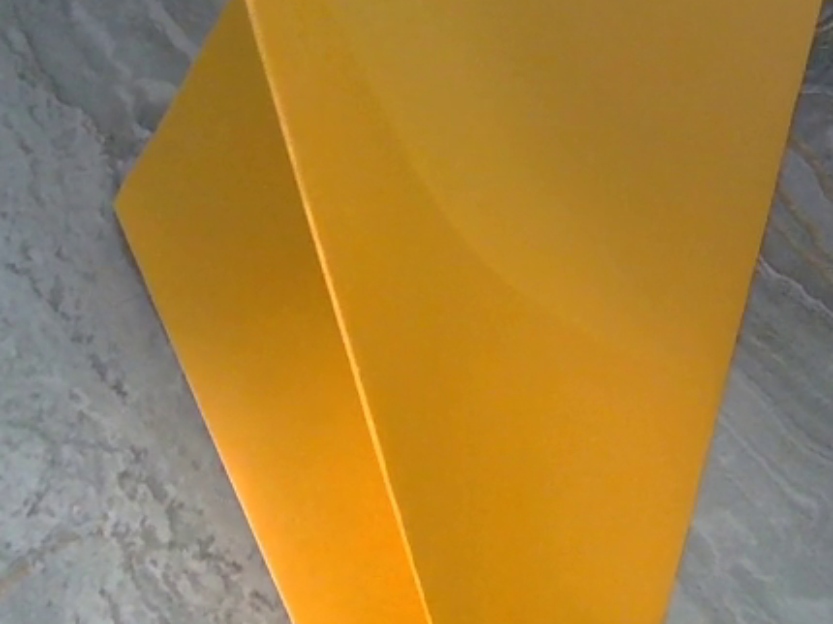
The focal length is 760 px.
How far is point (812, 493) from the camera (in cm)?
10.6
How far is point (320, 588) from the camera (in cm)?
10.5
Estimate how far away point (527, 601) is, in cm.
9.8
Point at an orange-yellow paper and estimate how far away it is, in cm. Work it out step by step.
Pixel: (527, 132)
Edge pixels: (146, 275), (714, 417)
Span in pixels = sqrt((714 - 146)**2 + (417 - 275)**2) = 585 px
Real span ~ 9.0 cm
Distance = focal length * real span / span in pixels = 760 * 9.0 / 585 = 11.7 cm
